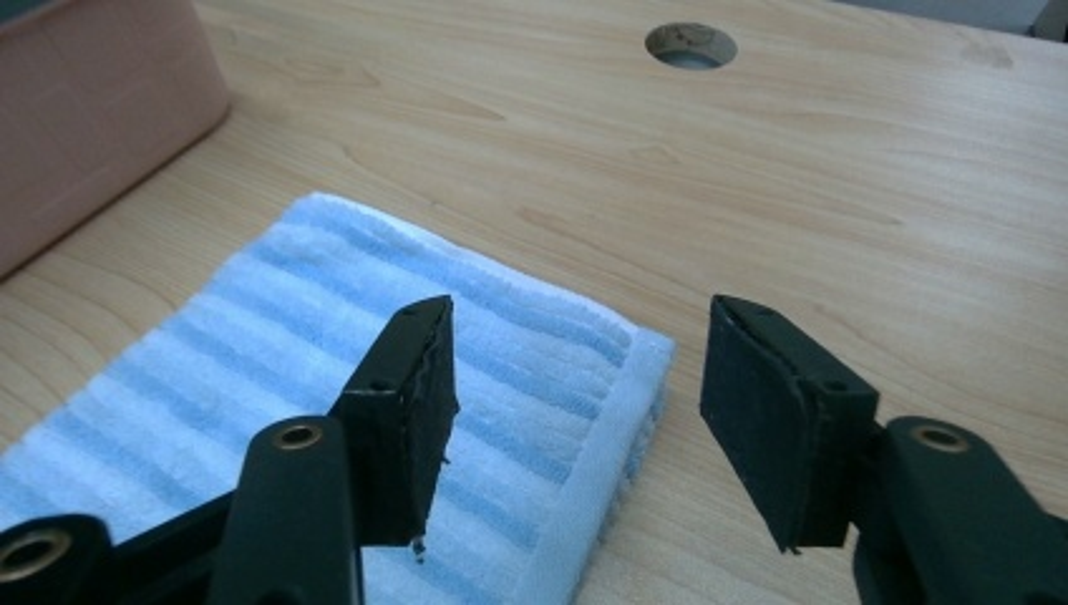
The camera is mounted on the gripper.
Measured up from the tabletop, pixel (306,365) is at 0.6 inches.
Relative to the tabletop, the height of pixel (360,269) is 0.7 inches.
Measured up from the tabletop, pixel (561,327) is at 0.9 inches.
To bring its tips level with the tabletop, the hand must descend 2.4 inches.
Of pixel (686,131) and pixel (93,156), pixel (93,156) is higher.
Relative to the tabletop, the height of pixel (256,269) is 0.7 inches.
